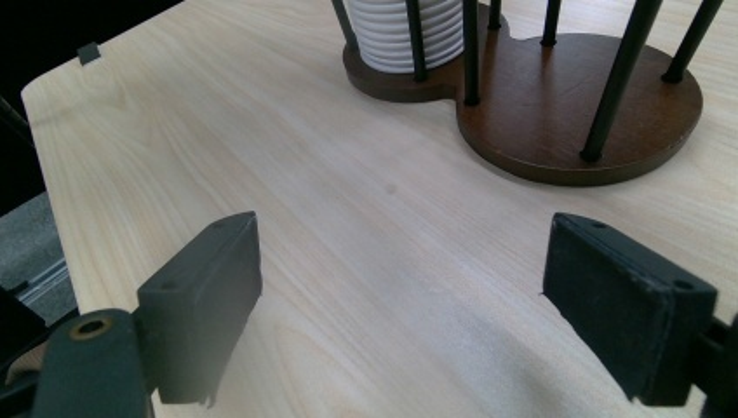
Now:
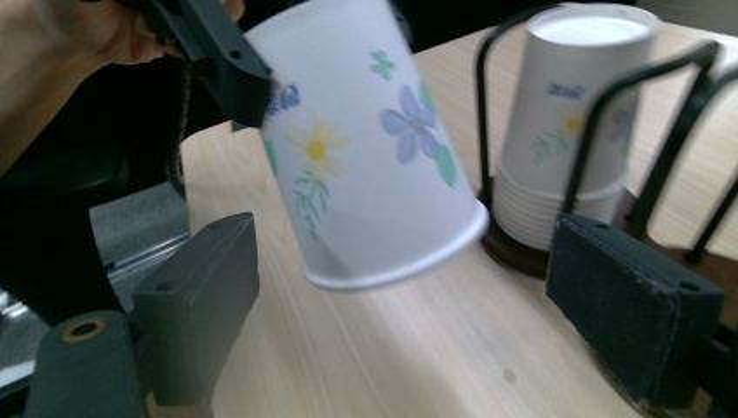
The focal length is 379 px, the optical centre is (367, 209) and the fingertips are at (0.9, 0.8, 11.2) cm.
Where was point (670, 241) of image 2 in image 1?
[526, 34]
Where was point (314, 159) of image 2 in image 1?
out of view
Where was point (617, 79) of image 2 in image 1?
out of view
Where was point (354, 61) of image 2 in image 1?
out of view
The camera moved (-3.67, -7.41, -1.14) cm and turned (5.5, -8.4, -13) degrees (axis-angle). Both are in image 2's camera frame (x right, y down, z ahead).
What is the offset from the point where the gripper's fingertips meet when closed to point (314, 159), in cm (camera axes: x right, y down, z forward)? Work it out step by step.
In image 1: out of view, so can't triangulate
Estimated depth ≈ 11.1 cm
Right of the camera = (x − centre x) × depth ÷ focal length = (314 − 367) × 11.1 ÷ 379 = -1.6 cm
Down from the camera = (y − centre y) × depth ÷ focal length = (159 − 209) × 11.1 ÷ 379 = -1.5 cm
From the fingertips = (right, down, depth) − fingertips = (-1.6, -1.5, 11.1) − (0.9, 0.8, 11.2) = (-2.5, -2.3, -0.1) cm
Between the fingers? no
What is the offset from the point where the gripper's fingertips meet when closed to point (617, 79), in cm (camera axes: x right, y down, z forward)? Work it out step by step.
In image 1: out of view, so can't triangulate
Estimated depth ≈ 16.7 cm
Right of the camera = (x − centre x) × depth ÷ focal length = (617 − 367) × 16.7 ÷ 379 = 11.0 cm
Down from the camera = (y − centre y) × depth ÷ focal length = (79 − 209) × 16.7 ÷ 379 = -5.7 cm
From the fingertips = (right, down, depth) − fingertips = (11.0, -5.7, 16.7) − (0.9, 0.8, 11.2) = (10.1, -6.5, 5.5) cm
Between the fingers? no
